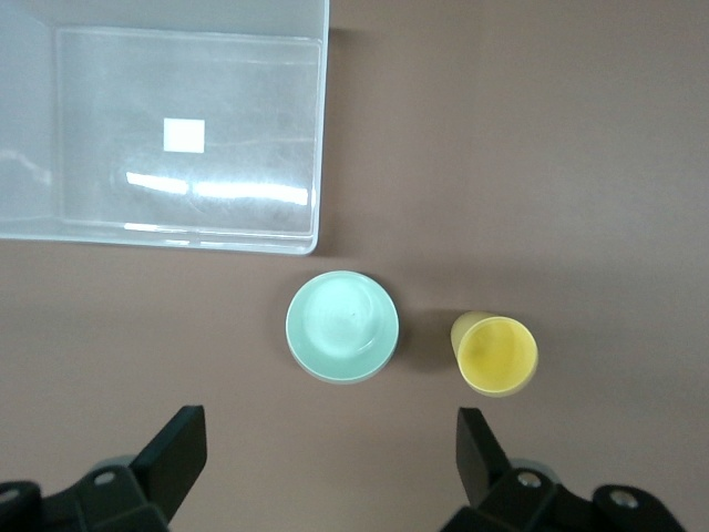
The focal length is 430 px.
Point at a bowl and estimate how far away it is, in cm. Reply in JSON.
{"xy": [342, 325], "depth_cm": 49.5}
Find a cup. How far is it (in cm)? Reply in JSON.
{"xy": [495, 355], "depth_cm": 48.0}
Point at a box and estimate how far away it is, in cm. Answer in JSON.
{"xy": [256, 122], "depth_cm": 47.3}
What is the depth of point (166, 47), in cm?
46.5
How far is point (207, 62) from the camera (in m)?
0.467
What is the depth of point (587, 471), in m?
0.510
